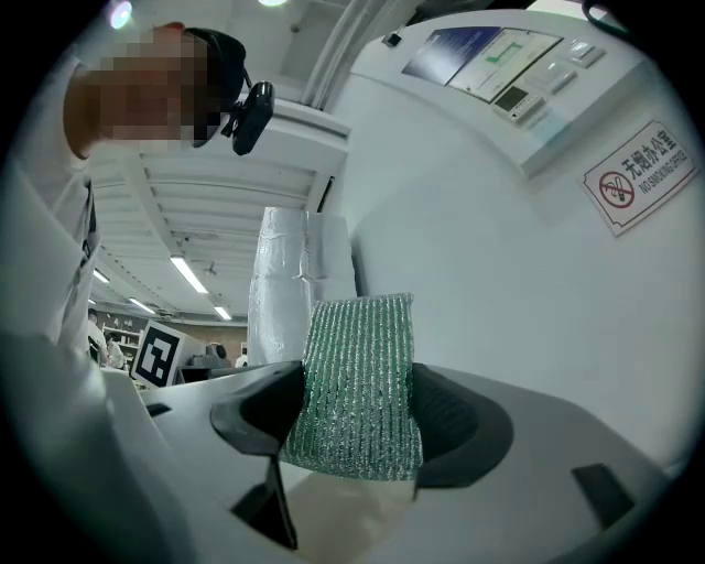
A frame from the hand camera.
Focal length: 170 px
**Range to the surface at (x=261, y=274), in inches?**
19.2

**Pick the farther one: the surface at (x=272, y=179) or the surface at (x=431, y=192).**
surface at (x=272, y=179)

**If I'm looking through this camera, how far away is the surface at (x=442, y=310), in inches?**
14.5

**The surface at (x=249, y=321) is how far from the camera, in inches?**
16.6

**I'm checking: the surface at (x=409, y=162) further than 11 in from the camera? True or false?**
true

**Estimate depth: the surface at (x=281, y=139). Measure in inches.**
33.8

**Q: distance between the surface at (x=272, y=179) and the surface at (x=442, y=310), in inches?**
67.8

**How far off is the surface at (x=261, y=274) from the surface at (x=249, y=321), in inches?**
5.9

